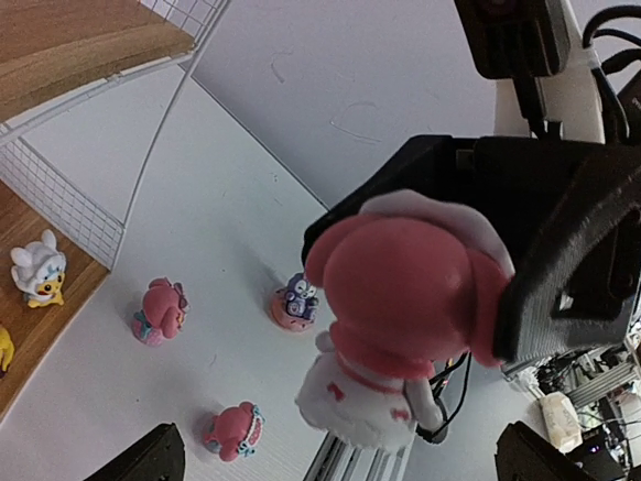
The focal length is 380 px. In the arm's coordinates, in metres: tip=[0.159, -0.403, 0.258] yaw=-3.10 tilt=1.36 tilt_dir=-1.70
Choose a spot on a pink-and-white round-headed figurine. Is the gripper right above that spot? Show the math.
Pink-and-white round-headed figurine: pixel (412, 272)
Going straight down, the gripper lands at: (340, 450)
Offset right in the picture ≈ -0.020 m (as if seen from straight overhead; perspective puts the point's pixel right of the landing spot)
Offset up in the picture ≈ 0.018 m
Picture right, in the arm's axes = (cos(yaw), sin(yaw)) = (cos(-3.10), sin(-3.10)) = (-0.999, -0.042)
Picture up, in the arm's axes = (-sin(yaw), cos(yaw)) = (0.042, -0.999)
Move = offset right * picture right + offset up * picture up = -0.020 * (-0.999, -0.042) + 0.018 * (0.042, -0.999) = (0.021, -0.017) m
Goal = tip + move = (0.159, -0.403) + (0.021, -0.017) = (0.180, -0.420) m
Distance to move = sqrt(0.021^2 + (-0.017)^2) = 0.027 m
Lined up (within 0.02 m)? 0.027 >= 0.02, so no
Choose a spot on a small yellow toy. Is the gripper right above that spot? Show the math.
Small yellow toy: pixel (37, 270)
Going straight down, the gripper lands at: (340, 450)
Offset right in the picture ≈ -0.145 m
Offset up in the picture ≈ 0.119 m
Picture right, in the arm's axes = (cos(yaw), sin(yaw)) = (cos(-3.10), sin(-3.10)) = (-0.999, -0.042)
Picture up, in the arm's axes = (-sin(yaw), cos(yaw)) = (0.042, -0.999)
Move = offset right * picture right + offset up * picture up = -0.145 * (-0.999, -0.042) + 0.119 * (0.042, -0.999) = (0.150, -0.113) m
Goal = tip + move = (0.159, -0.403) + (0.150, -0.113) = (0.309, -0.516) m
Distance to move = sqrt(0.150^2 + (-0.113)^2) = 0.188 m
Lined up (within 0.02 m)? 0.188 >= 0.02, so no
